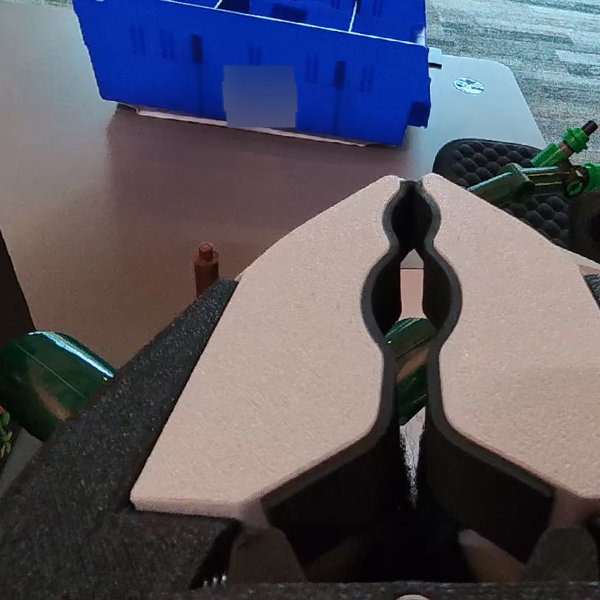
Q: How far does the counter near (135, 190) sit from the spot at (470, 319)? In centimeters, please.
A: Approx. 42.7 centimetres.
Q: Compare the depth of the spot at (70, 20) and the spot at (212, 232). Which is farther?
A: The spot at (70, 20).
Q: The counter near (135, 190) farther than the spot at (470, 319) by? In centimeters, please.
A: Approx. 39.2 centimetres.
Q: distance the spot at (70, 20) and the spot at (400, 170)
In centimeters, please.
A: Approx. 40.7 centimetres.
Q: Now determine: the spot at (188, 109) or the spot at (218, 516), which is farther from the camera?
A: The spot at (188, 109).
